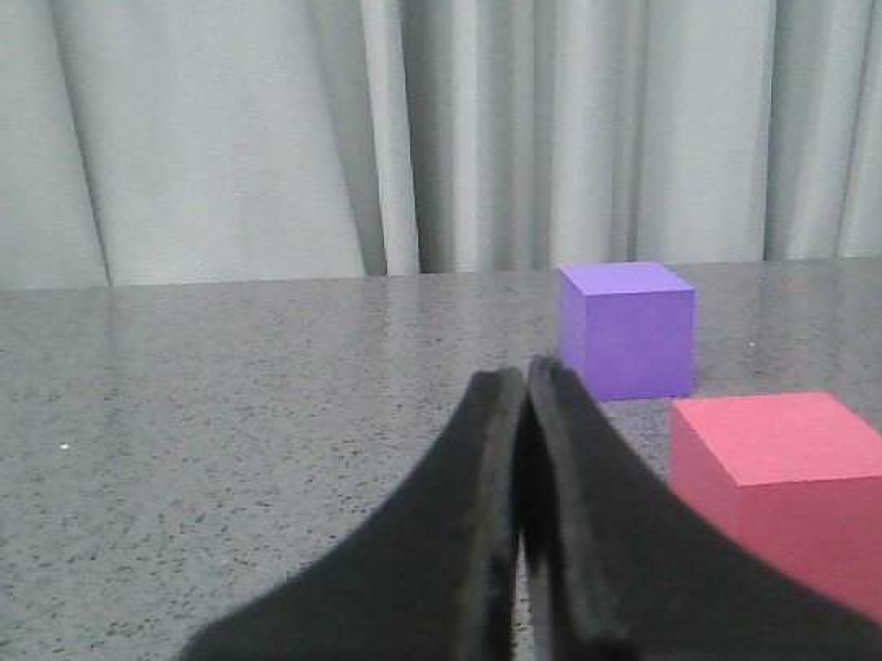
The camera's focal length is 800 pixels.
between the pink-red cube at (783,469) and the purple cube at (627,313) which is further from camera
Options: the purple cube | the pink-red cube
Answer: the purple cube
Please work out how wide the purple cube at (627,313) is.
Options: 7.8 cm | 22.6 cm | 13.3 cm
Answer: 7.8 cm
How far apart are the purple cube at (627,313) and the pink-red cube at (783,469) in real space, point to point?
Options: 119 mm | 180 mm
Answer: 180 mm
